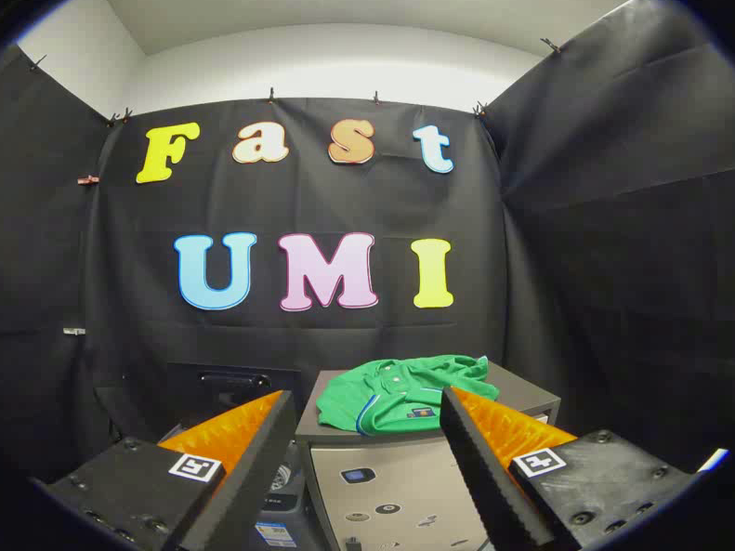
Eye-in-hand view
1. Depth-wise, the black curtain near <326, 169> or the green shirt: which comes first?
the green shirt
